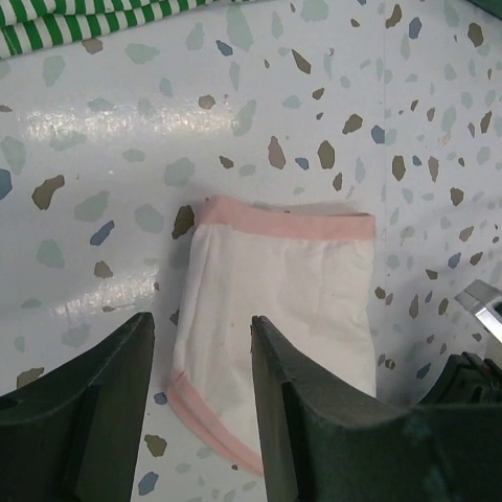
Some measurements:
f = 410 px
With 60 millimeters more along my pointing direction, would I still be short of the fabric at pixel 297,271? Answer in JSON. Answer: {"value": true}
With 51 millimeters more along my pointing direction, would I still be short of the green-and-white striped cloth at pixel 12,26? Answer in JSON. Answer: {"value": true}
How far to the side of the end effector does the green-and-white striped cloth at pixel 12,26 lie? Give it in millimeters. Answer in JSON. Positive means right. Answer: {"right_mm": -82}
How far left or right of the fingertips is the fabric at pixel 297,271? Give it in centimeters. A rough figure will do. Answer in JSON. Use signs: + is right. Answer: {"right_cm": 6}
